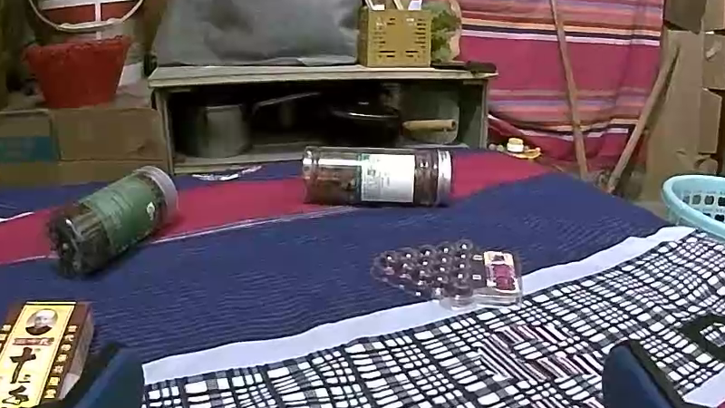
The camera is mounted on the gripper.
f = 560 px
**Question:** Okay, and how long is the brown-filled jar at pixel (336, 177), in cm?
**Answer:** approx. 14.9 centimeters

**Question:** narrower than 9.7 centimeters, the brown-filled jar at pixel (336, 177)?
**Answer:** yes

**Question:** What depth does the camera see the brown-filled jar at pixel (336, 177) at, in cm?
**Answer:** approx. 56.2 centimeters

